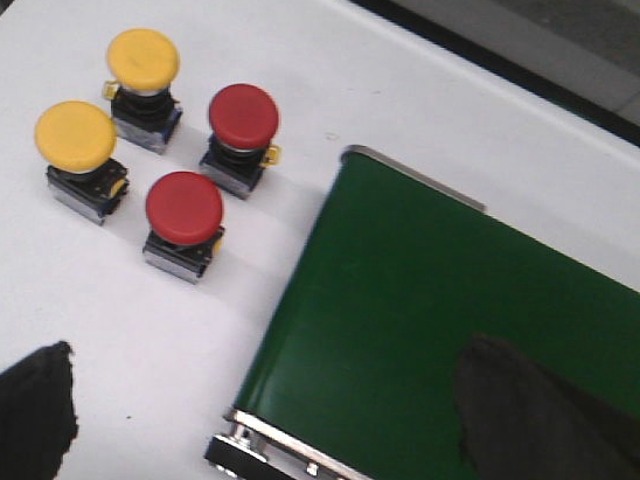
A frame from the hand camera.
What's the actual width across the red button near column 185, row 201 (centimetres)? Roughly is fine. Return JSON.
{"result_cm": 4}
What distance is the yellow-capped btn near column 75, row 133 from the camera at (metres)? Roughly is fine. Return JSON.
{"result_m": 0.28}
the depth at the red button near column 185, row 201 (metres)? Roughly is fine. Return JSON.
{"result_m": 0.28}
